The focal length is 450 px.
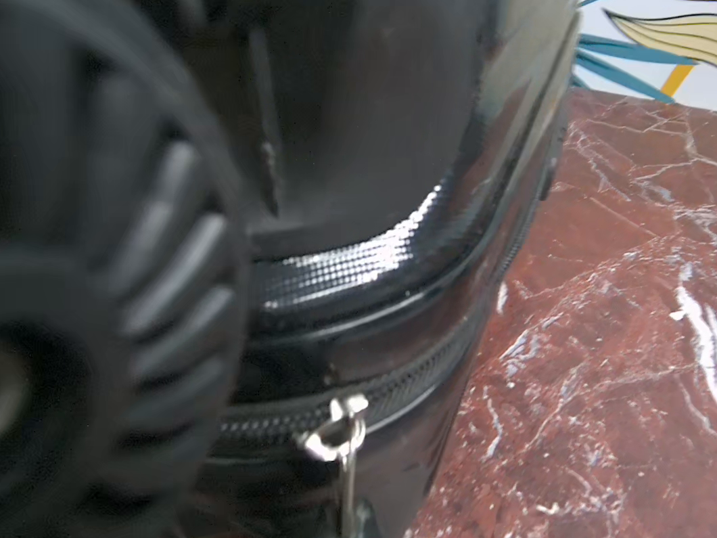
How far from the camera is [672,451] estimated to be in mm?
209

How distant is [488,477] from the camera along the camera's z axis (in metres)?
0.202

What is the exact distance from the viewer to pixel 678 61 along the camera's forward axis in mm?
540

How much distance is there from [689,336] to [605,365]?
0.057 metres

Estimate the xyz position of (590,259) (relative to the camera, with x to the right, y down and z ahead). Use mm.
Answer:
(158, -6, 314)

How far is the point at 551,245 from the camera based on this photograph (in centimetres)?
32.8

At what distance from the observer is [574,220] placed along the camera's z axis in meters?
0.351

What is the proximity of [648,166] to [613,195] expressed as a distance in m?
0.065

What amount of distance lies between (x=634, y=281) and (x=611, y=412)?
0.352ft

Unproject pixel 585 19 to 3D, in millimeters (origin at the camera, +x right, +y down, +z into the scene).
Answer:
(286, -296, 576)

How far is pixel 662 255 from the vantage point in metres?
0.315

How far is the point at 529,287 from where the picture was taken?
0.296 meters

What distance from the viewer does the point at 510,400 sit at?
232 mm

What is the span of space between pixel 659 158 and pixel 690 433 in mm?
291

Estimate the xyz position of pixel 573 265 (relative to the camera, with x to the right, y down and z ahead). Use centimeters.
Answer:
(14.5, -0.2, 31.2)

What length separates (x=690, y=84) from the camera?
54.4cm

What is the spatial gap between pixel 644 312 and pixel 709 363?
40 mm

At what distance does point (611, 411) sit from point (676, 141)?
343 mm
